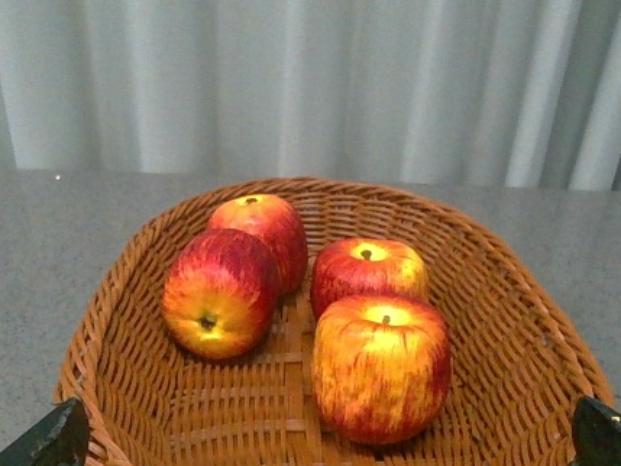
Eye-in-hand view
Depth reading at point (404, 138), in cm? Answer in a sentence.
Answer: I'd say 68.1 centimeters.
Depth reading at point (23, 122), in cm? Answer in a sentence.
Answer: I'd say 64.8 centimeters.
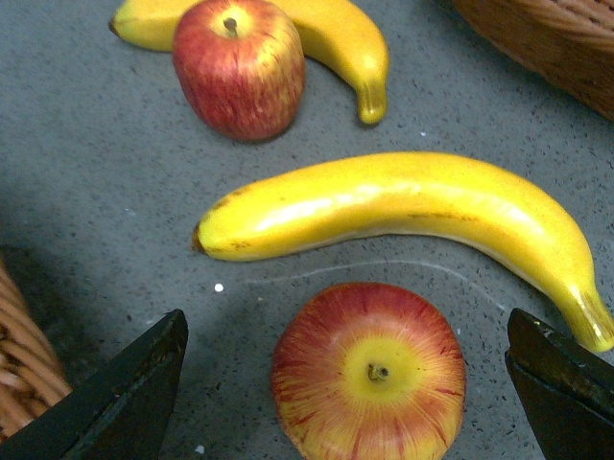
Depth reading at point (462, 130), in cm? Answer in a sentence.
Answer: I'd say 23.8 centimeters.
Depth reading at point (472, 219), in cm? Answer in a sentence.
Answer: I'd say 17.7 centimeters.
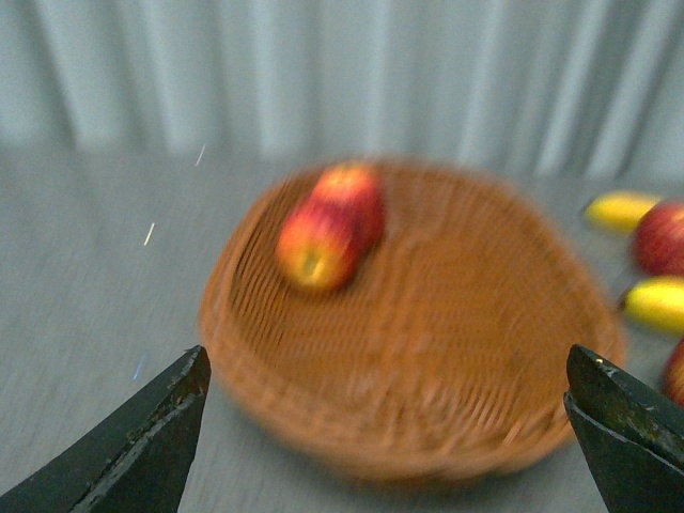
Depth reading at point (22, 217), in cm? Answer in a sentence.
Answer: I'd say 46.2 centimeters.
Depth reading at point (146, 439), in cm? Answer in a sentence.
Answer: I'd say 7.2 centimeters.
